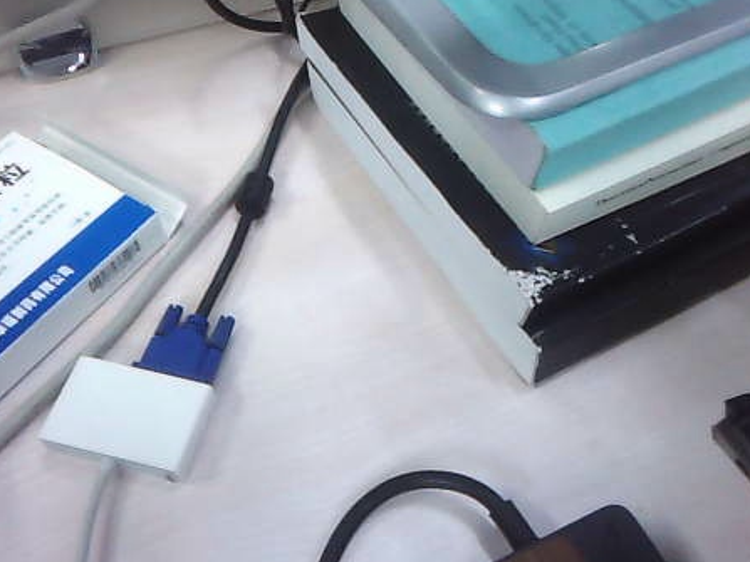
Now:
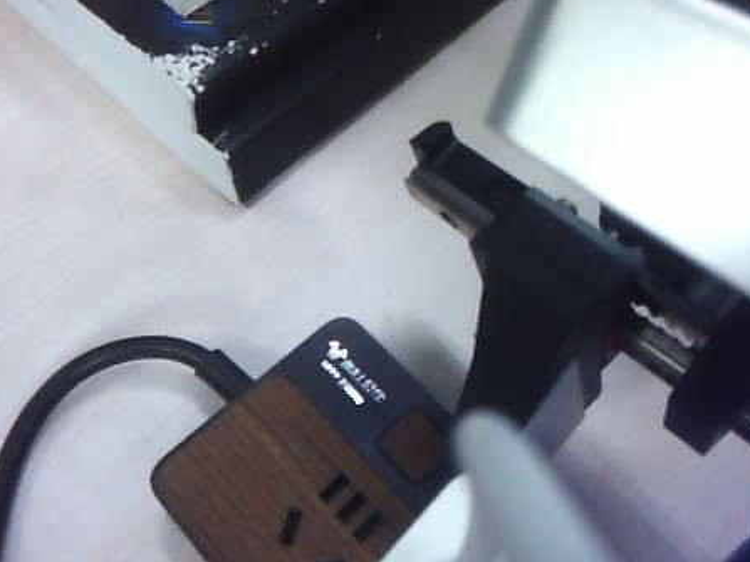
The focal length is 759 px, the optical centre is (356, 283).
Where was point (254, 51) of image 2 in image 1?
[581, 280]
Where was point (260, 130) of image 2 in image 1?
[568, 336]
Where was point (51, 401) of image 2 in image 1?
[375, 502]
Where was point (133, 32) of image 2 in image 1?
[496, 249]
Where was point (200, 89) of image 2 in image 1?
[538, 301]
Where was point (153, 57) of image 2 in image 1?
[509, 271]
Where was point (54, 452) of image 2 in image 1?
[369, 540]
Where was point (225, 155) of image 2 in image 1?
[538, 348]
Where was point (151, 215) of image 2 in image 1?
[462, 375]
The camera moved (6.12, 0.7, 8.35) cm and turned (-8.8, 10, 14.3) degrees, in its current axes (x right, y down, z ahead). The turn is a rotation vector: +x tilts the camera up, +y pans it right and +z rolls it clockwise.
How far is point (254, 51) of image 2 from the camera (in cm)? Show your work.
In image 1: (581, 280)
Lens distortion: small
Without the rotation = (581, 280) rotated by (8.8, -10, -14.3) degrees = (424, 127)
Disparity in x = 424 − 254 = 170 px
Pixels from centre = 424 − 356 = 68 px
Depth = (focal length × move right − pixels from centre × move ahead) / disparity = (759 × 6.12 − 68 × 8.35) / 170 = (4645.08 − 567.8) / 170 = 4077.28 / 170 = 24.0 cm
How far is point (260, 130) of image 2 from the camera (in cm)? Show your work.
In image 1: (568, 336)
Lens distortion: small
Without the rotation = (568, 336) rotated by (8.8, -10, -14.3) degrees = (424, 184)
Disparity in x = 424 − 260 = 164 px
Pixels from centre = 424 − 356 = 68 px
Depth = (focal length × move right − pixels from centre × move ahead) / disparity = (759 × 6.12 − 68 × 8.35) / 164 = (4645.08 − 567.8) / 164 = 4077.28 / 164 = 24.9 cm
